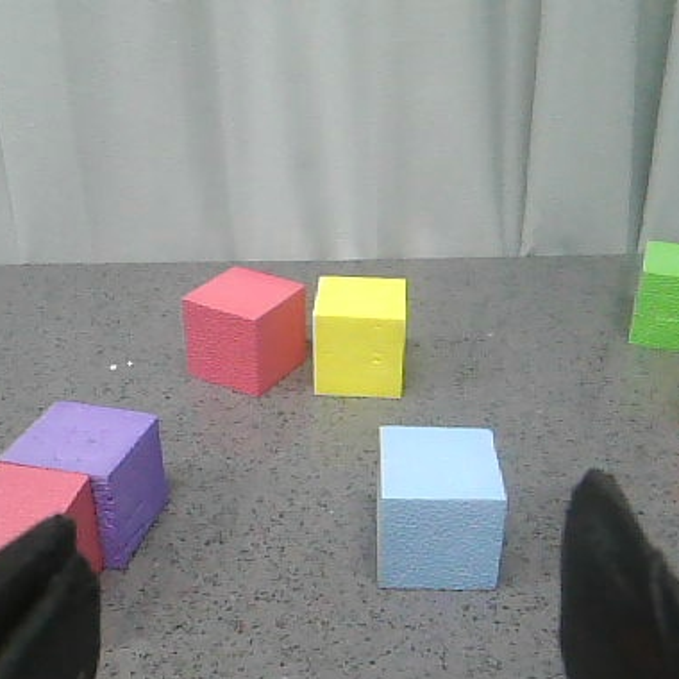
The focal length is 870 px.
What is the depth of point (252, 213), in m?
0.762
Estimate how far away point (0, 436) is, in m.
0.548
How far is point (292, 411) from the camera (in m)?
0.576
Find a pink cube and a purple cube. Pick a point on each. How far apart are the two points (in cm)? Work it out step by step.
Pink cube: pixel (243, 320), depth ≈ 56.2 cm
Purple cube: pixel (111, 445), depth ≈ 44.2 cm
Offset in the image plane ≈ 8.9 cm
Depth offset = 56.2 - 44.2 = 12.0 cm
Straight-line distance = √(offset in the image plane² + depth offset²) = √(8.9² + 12.0²) = 14.9 cm
